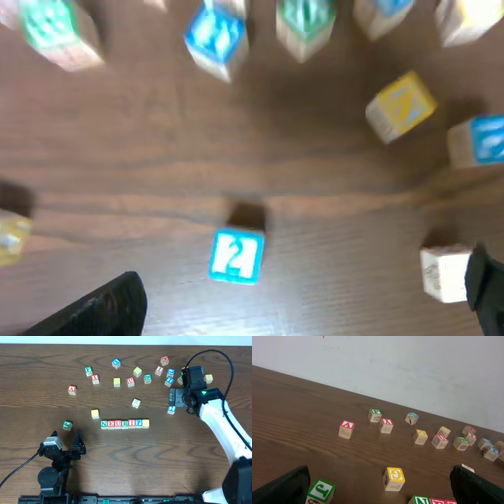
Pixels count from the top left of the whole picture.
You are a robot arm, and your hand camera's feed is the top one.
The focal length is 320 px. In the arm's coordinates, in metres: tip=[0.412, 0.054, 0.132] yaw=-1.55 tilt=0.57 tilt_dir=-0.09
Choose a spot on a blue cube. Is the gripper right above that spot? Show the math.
Blue cube: pixel (236, 255)
Spot straight below the gripper: (285, 252)
Error right in the picture ~ -0.031 m
Error up in the picture ~ 0.001 m
Picture right, in the arm's axes = (cos(yaw), sin(yaw)) = (cos(-1.55), sin(-1.55)) = (0.021, -1.000)
Picture up, in the arm's axes = (-sin(yaw), cos(yaw)) = (1.000, 0.021)
Move = error right * picture right + error up * picture up = -0.031 * (0.021, -1.000) + 0.001 * (1.000, 0.021) = (0.000, 0.031) m
New position = tip + move = (0.412, 0.054) + (0.000, 0.031) = (0.412, 0.085) m
Length of the move = sqrt(0.000**2 + 0.031**2) = 0.031 m
Lined up (within 0.02 m)? 0.031 >= 0.02, so no
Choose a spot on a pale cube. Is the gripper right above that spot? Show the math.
Pale cube: pixel (445, 273)
Spot straight below the gripper: (285, 252)
Error right in the picture ~ 0.103 m
Error up in the picture ~ -0.011 m
Picture right, in the arm's axes = (cos(yaw), sin(yaw)) = (cos(-1.55), sin(-1.55)) = (0.021, -1.000)
Picture up, in the arm's axes = (-sin(yaw), cos(yaw)) = (1.000, 0.021)
Move = error right * picture right + error up * picture up = 0.103 * (0.021, -1.000) + (-0.011) * (1.000, 0.021) = (-0.009, -0.103) m
New position = tip + move = (0.412, 0.054) + (-0.009, -0.103) = (0.403, -0.049) m
Length of the move = sqrt((-0.009)**2 + (-0.103)**2) = 0.103 m
Lined up (within 0.02 m)? 0.103 >= 0.02, so no
